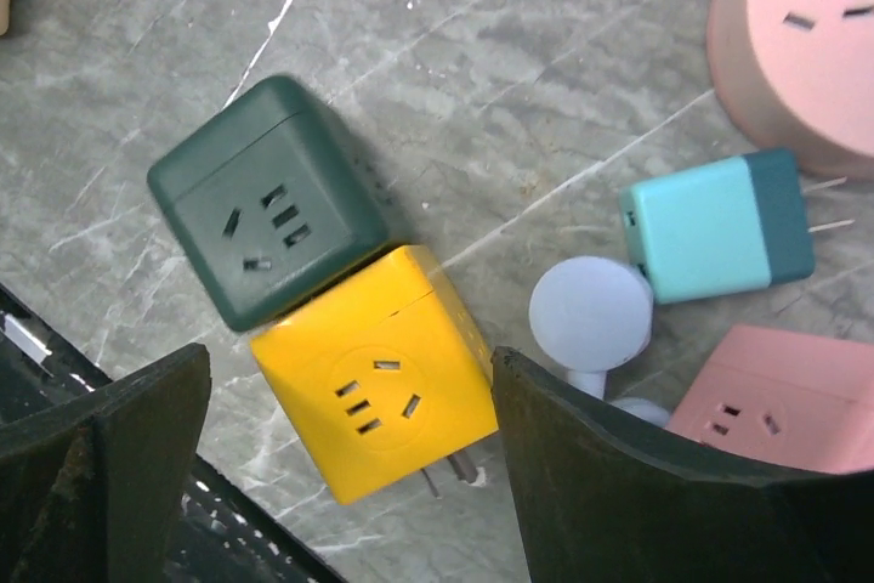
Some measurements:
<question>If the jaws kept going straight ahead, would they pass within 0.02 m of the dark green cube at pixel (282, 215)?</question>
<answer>No</answer>
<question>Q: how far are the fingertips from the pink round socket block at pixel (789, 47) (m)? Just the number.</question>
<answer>0.153</answer>
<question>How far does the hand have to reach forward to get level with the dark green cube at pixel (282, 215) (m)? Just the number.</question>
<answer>0.027</answer>
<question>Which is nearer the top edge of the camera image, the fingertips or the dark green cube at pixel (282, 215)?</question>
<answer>The dark green cube at pixel (282, 215)</answer>
